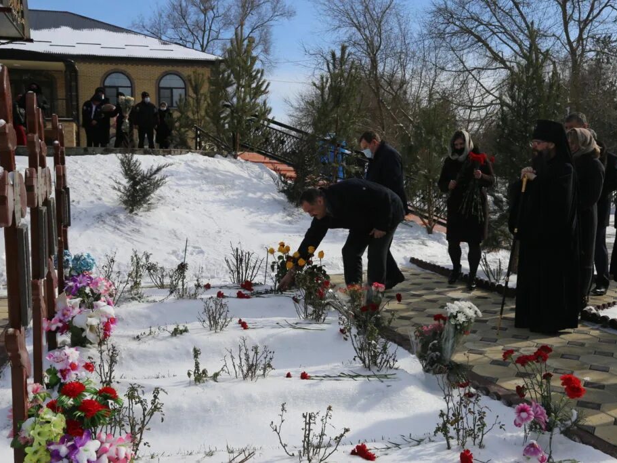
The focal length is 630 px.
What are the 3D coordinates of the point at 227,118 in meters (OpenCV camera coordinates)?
(-1.88, -2.61, 14.69)

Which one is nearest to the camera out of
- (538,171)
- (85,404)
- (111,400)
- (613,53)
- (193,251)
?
(85,404)

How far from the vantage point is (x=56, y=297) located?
17.3 feet

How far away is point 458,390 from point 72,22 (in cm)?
2899

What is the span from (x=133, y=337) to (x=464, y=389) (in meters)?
2.61

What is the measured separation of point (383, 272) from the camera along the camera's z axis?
6207mm

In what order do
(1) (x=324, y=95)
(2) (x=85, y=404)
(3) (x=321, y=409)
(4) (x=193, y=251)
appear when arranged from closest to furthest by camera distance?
(2) (x=85, y=404) → (3) (x=321, y=409) → (4) (x=193, y=251) → (1) (x=324, y=95)

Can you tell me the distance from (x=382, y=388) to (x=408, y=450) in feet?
2.63

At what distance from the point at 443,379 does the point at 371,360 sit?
0.53m

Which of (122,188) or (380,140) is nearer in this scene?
(380,140)

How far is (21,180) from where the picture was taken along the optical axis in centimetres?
336

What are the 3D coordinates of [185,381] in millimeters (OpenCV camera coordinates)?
(-810, 993, 4180)

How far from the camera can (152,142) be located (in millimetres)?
14707

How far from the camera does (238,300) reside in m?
6.28

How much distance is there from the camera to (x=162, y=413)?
11.1 feet

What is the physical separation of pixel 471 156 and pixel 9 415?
5635 millimetres

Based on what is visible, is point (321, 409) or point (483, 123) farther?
point (483, 123)

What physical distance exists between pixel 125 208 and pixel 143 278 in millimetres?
2468

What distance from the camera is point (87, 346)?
4750 mm

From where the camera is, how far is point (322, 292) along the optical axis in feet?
18.3

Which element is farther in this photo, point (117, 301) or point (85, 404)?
point (117, 301)

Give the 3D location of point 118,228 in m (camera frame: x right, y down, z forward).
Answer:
(-2.97, -0.04, 9.85)

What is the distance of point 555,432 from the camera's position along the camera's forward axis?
141 inches
